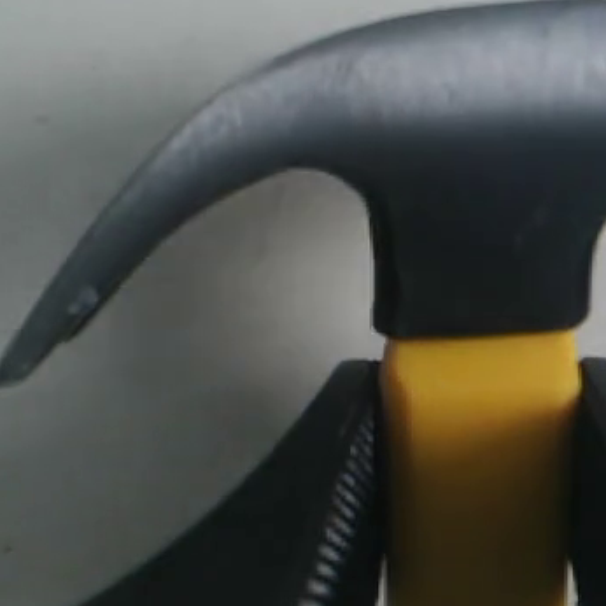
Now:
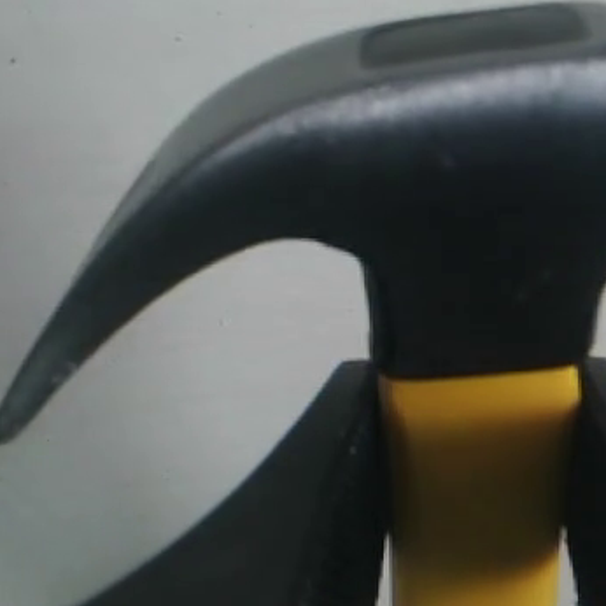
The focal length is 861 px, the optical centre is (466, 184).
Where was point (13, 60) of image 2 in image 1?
out of view
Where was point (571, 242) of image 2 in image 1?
moved
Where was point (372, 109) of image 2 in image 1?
moved
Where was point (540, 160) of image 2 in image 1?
moved
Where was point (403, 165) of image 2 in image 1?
moved
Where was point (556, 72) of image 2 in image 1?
moved
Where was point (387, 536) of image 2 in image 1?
on the gripper
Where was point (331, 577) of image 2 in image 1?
on the gripper
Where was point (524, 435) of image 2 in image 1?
moved
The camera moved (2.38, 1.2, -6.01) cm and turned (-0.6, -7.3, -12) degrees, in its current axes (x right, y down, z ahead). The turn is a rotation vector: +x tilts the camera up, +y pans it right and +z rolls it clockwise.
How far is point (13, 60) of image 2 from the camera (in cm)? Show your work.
Match in image 1: out of view, so can't triangulate
Depth ≈ 20.1 cm
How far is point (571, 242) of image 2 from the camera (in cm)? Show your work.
Match in image 1: it moved, so can't triangulate
Depth ≈ 8.3 cm
